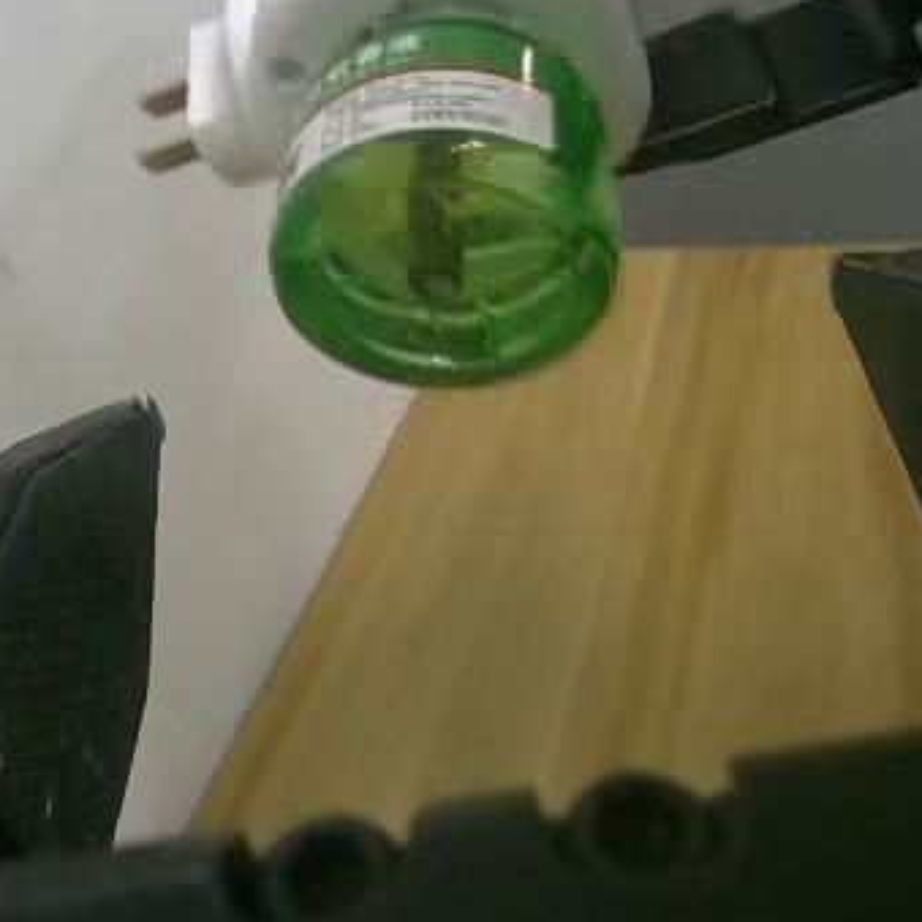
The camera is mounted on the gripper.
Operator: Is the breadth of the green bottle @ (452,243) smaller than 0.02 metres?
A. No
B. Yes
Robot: A
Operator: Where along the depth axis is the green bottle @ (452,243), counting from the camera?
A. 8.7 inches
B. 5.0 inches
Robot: B
